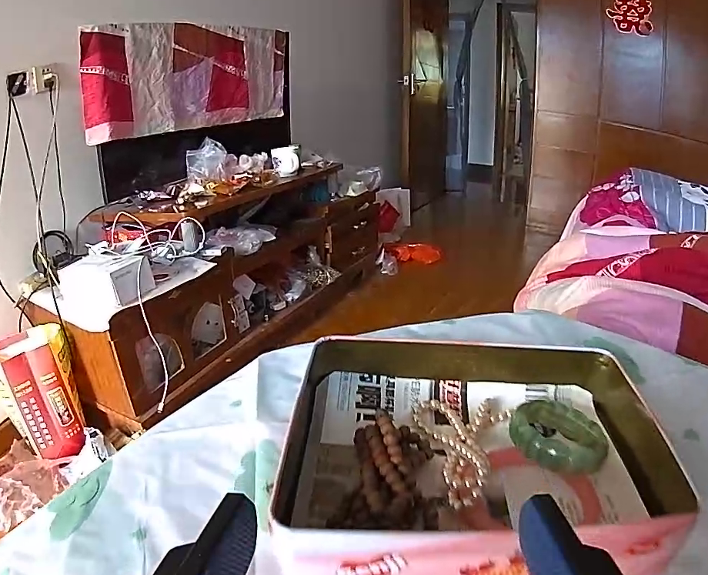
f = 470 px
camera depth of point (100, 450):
101.9 cm
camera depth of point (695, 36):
201.7 cm
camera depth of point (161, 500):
22.5 cm
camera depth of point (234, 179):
140.1 cm
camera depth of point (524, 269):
235.0 cm
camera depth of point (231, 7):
165.2 cm
